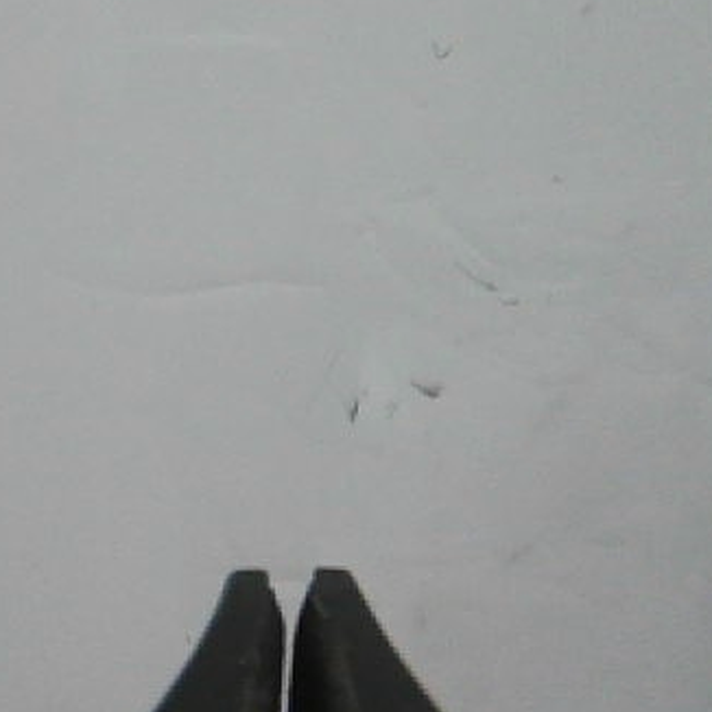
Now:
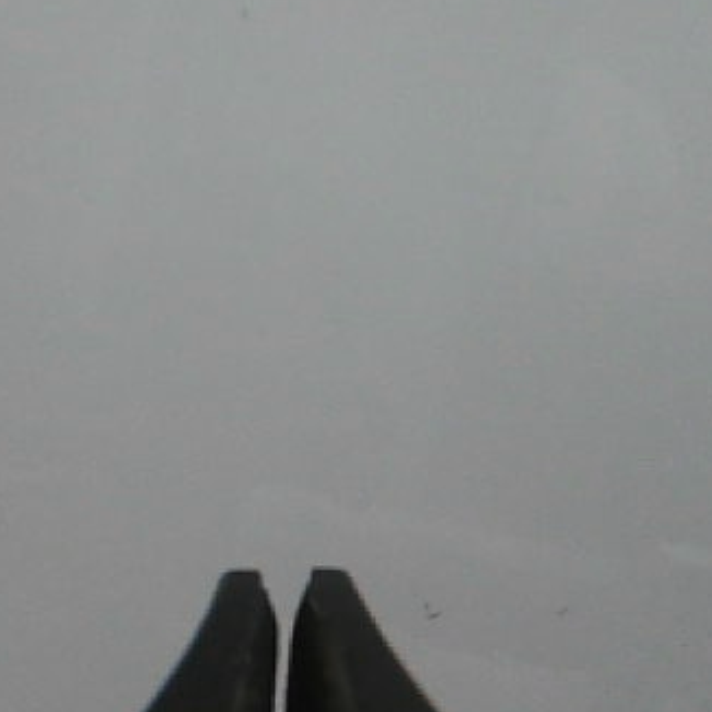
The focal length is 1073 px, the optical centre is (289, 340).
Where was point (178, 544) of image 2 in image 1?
[173, 63]
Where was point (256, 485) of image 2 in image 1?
out of view
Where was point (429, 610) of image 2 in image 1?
[458, 62]
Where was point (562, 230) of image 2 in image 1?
out of view
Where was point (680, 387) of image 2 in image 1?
out of view
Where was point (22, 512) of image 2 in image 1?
[2, 70]
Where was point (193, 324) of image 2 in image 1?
out of view
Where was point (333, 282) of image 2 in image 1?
out of view
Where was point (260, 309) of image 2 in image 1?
out of view
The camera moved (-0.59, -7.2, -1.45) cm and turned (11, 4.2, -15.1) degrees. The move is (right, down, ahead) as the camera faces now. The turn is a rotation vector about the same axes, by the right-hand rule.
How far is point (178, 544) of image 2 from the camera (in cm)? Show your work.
Same point in image 1: (173, 63)
Lens distortion: small
Without the rotation = (173, 63) rotated by (-11, -4.2, 15.1) degrees = (147, 241)
Shift in y = 241 - 544 = -303 px
Pixels from centre = 241 - 340 = -99 px
Depth = (focal length * move down - pixels from centre * move ahead) / shift = (1073 * (-7.2) - (-99) * (-1.45)) / (-303) = (-7725.6 - 143.55) / (-303) = -7869.15 / (-303) = 26.0 cm
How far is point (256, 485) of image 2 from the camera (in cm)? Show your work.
Same point in image 1: out of view, so can't triangulate
Depth by eye ≈ 26.2 cm
